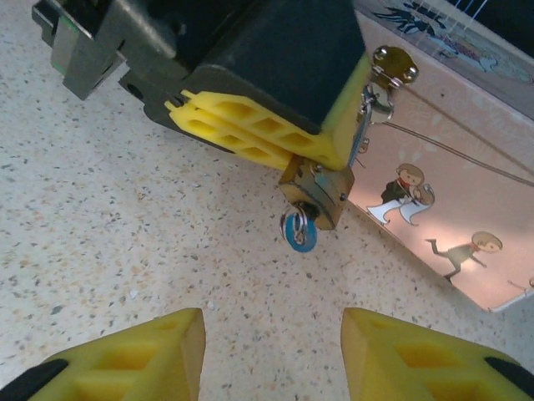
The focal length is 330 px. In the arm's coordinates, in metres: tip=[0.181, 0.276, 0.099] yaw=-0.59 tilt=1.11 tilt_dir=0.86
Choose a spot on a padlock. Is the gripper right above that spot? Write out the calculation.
Padlock: pixel (317, 195)
Spot straight below the gripper: (231, 375)
Gap right in the image ≈ 0.016 m
Gap up in the image ≈ 0.047 m
Image right, in the arm's axes = (cos(yaw), sin(yaw)) = (cos(-0.59), sin(-0.59)) = (0.831, -0.556)
Image up, in the arm's axes = (-sin(yaw), cos(yaw)) = (0.556, 0.831)
Move = gap right · image right + gap up · image up = 0.016 · (0.831, -0.556) + 0.047 · (0.556, 0.831) = (0.039, 0.030) m
New position = tip + move = (0.181, 0.276) + (0.039, 0.030) = (0.220, 0.306) m
Length of the move = √(0.039² + 0.030²) = 0.049 m
Lined up (within 0.02 m)? 0.049 ≥ 0.02, so no
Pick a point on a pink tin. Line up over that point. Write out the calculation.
Pink tin: pixel (450, 191)
Spot straight below the gripper: (231, 375)
Gap right in the image ≈ 0.095 m
Gap up in the image ≈ 0.074 m
Image right, in the arm's axes = (cos(yaw), sin(yaw)) = (cos(-0.59), sin(-0.59)) = (0.831, -0.556)
Image up, in the arm's axes = (-sin(yaw), cos(yaw)) = (0.556, 0.831)
Move = gap right · image right + gap up · image up = 0.095 · (0.831, -0.556) + 0.074 · (0.556, 0.831) = (0.120, 0.009) m
New position = tip + move = (0.181, 0.276) + (0.120, 0.009) = (0.301, 0.285) m
Length of the move = √(0.120² + 0.009²) = 0.120 m
Lined up already (within 0.02 m)? 0.120 ≥ 0.02, so no
